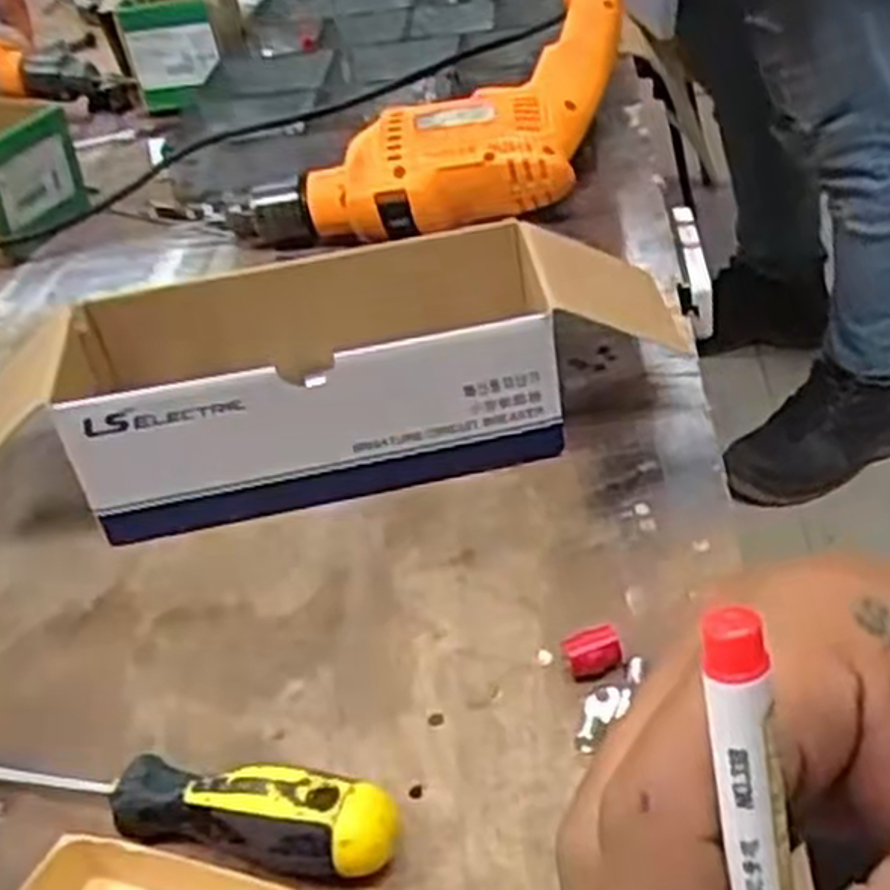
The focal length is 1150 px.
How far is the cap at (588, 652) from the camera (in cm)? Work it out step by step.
Edge pixels: (566, 663), (621, 641)
Actual span ≈ 2.3 cm
Apparent span = √((621 − 566)² + (663 − 641)²) = 59 px
Distance = focal length × actual span / apparent span = 1150 × 2.3 / 59 = 44.8 cm
